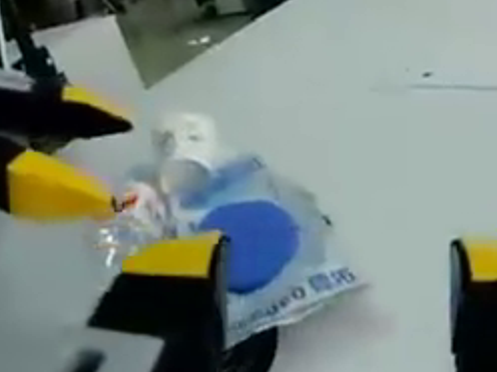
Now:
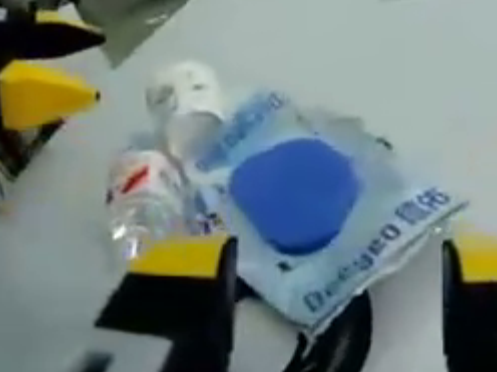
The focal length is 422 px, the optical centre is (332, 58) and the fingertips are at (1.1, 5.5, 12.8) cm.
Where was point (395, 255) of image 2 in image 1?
[297, 311]
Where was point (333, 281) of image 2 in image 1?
[247, 318]
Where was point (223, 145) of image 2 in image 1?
[205, 191]
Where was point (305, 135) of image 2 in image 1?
[269, 198]
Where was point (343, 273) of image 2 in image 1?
[255, 314]
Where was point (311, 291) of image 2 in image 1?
[234, 321]
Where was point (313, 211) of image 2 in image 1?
[254, 261]
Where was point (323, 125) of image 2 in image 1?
[286, 193]
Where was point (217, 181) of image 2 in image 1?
[192, 219]
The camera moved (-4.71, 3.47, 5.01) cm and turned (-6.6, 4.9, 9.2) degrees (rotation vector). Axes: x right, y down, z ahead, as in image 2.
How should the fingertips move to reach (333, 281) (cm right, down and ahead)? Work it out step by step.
In image 1: (247, 318)
Lens distortion: too large to triangulate
Depth ≈ 17.7 cm
Right of the camera ≈ 0.1 cm
Down from the camera ≈ 10.4 cm
From the fingertips = (right, down, depth) − fingertips = (0.1, 10.4, 17.7) − (1.1, 5.5, 12.8) = (-1.0, 4.9, 4.9) cm
Between the fingers? no
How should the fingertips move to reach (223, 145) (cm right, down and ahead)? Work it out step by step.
In image 1: (205, 191)
Lens distortion: too large to triangulate
Depth ≈ 32.8 cm
Right of the camera ≈ -8.8 cm
Down from the camera ≈ 7.0 cm
From the fingertips = (right, down, depth) − fingertips = (-8.8, 7.0, 32.8) − (1.1, 5.5, 12.8) = (-9.9, 1.5, 20.0) cm
Between the fingers? no
